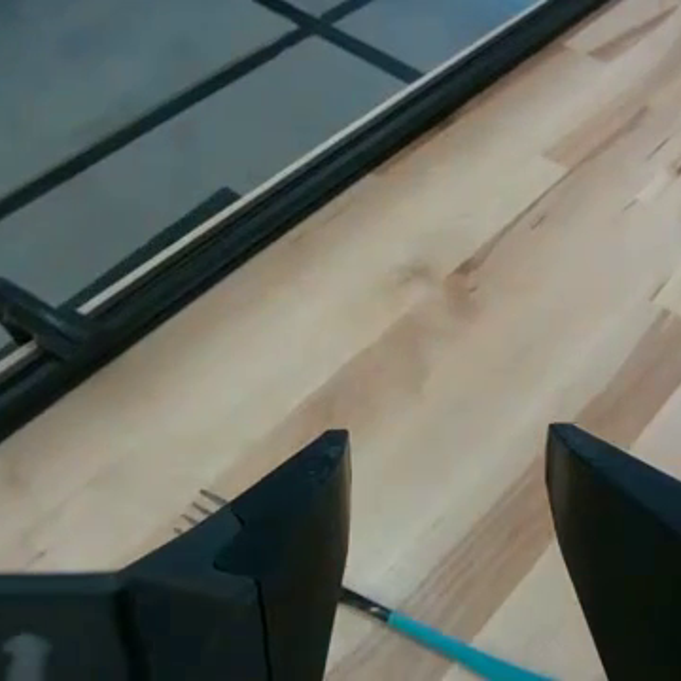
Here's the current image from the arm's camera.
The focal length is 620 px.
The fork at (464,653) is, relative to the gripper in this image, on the right.
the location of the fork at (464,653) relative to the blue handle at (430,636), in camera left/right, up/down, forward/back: 13 millimetres right, 5 millimetres down and 3 millimetres back
